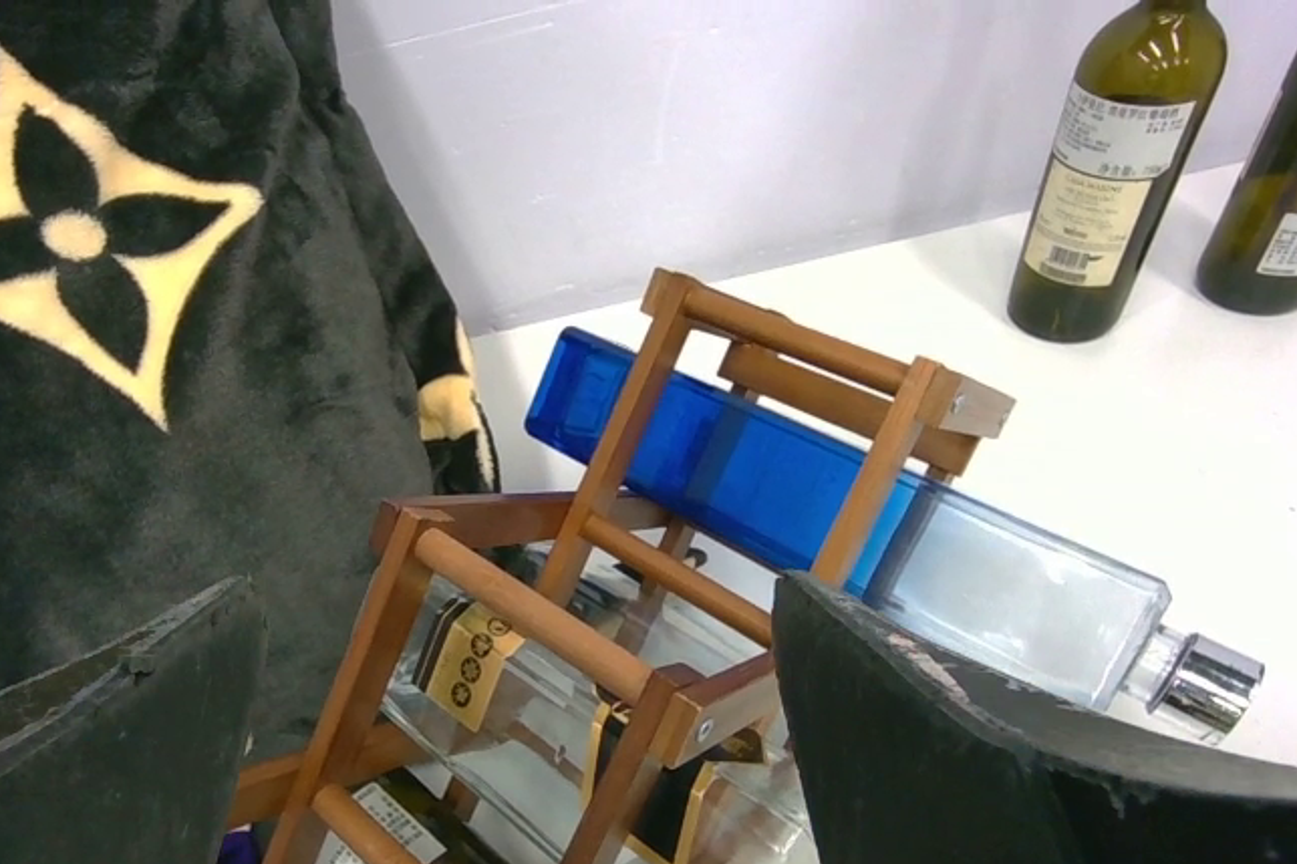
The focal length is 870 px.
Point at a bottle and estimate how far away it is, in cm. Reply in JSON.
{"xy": [1150, 69], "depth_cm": 49.1}
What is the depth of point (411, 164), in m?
0.643
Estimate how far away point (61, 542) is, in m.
0.359
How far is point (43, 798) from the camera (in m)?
0.081
